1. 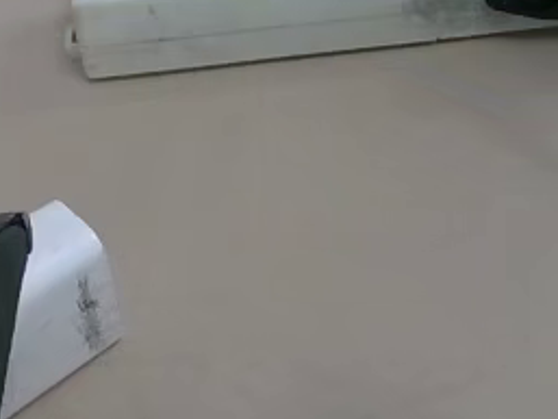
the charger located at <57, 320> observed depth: 19.0 cm
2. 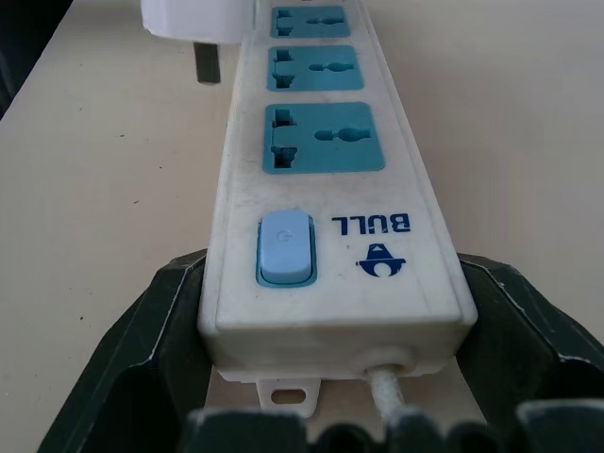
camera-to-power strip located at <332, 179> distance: 9.0 cm
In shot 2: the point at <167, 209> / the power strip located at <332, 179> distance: 7.0 cm
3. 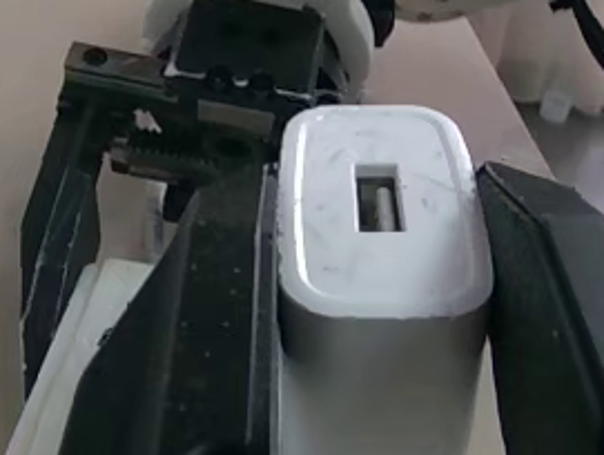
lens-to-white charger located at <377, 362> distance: 8.8 cm
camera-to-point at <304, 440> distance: 9.6 cm
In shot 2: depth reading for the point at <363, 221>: 8.2 cm
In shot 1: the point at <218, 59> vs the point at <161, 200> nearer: The point at <161, 200>
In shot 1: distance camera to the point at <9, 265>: 9.2 cm
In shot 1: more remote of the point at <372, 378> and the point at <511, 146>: The point at <511, 146>
